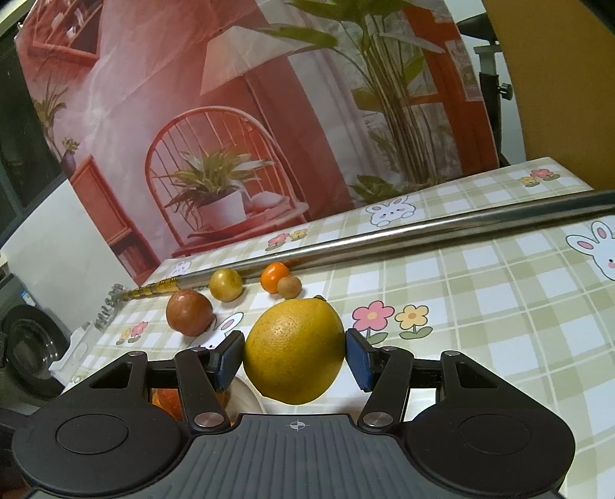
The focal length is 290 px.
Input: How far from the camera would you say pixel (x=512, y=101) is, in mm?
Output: 568 mm
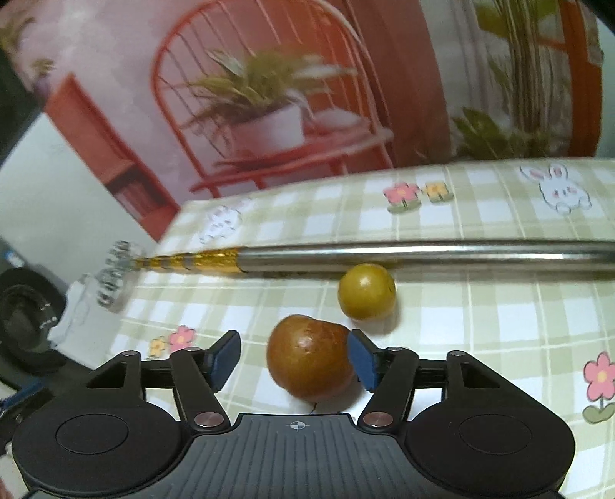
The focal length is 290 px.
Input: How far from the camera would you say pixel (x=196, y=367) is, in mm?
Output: 82 mm
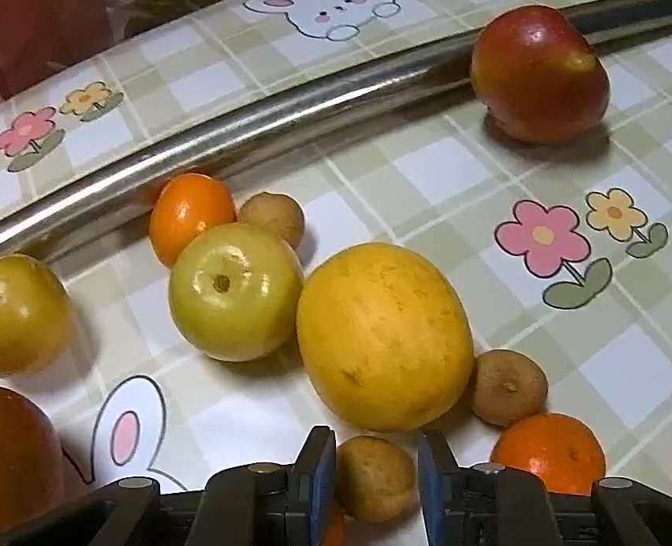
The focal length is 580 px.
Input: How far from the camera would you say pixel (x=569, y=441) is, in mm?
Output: 160 mm
